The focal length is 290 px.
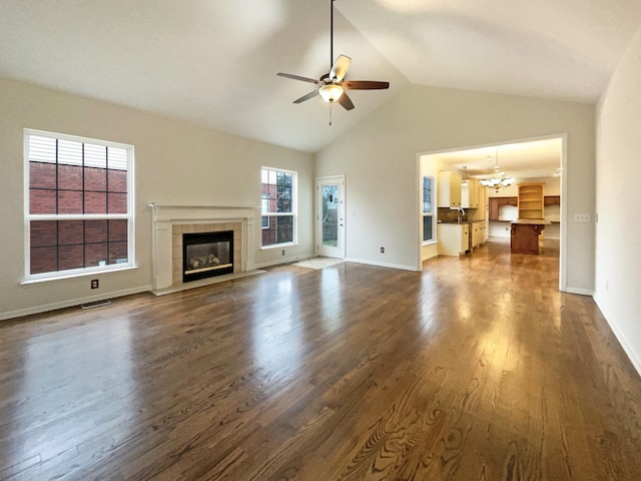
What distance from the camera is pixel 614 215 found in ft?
10.0

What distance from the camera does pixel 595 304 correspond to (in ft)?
12.6

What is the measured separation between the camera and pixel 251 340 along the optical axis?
282 centimetres

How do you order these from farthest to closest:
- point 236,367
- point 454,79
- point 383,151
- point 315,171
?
point 315,171 > point 383,151 > point 454,79 > point 236,367

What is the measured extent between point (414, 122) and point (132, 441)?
6107mm

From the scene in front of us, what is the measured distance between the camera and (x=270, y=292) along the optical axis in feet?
14.8

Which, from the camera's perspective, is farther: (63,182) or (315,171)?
(315,171)

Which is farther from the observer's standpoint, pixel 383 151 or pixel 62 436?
pixel 383 151

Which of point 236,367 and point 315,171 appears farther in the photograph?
point 315,171

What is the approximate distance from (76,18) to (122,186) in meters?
2.12

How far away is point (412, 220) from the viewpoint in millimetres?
6016

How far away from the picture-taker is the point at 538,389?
6.63ft

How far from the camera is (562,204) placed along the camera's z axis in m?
4.38

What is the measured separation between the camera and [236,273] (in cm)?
586

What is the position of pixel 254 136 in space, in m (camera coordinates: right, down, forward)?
(-1.33, -2.10, 5.97)

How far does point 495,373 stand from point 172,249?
467 centimetres

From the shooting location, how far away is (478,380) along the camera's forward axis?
213 cm

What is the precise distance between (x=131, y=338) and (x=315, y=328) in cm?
182

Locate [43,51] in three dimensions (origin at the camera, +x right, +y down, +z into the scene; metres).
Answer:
(-2.91, -1.99, 3.09)

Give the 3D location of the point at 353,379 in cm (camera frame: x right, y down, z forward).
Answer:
(24, 102, 216)

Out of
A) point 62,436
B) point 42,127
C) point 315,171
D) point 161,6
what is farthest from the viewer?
point 315,171

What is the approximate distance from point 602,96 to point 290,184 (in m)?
5.51

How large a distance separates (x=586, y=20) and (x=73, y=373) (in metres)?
4.94
